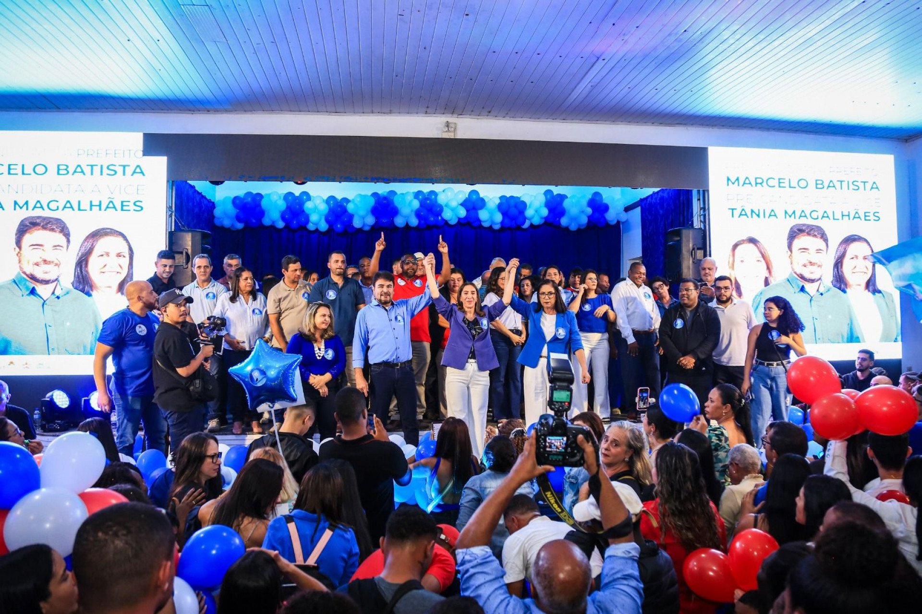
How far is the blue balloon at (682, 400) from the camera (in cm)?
387.1
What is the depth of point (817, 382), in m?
3.699
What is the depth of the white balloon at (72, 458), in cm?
221.9
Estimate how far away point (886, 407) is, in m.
2.809
